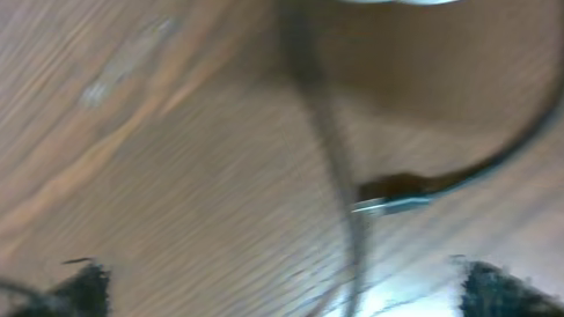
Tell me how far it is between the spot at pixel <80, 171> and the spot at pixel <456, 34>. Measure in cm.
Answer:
Close to 24.0 centimetres.
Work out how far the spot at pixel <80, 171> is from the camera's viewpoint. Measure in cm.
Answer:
Estimated at 25.0 centimetres.
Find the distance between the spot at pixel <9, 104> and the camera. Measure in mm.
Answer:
Roughly 268 millimetres.
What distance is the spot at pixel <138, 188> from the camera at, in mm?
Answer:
Maybe 237 millimetres.
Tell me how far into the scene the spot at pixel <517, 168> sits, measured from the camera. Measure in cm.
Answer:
Depth: 17.3 centimetres.
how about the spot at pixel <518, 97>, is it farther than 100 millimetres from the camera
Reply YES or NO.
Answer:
YES
